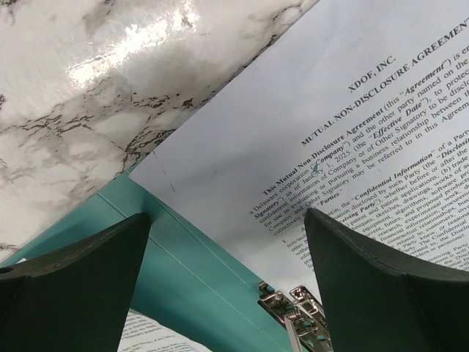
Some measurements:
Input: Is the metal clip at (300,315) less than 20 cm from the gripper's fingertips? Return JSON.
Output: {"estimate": true}
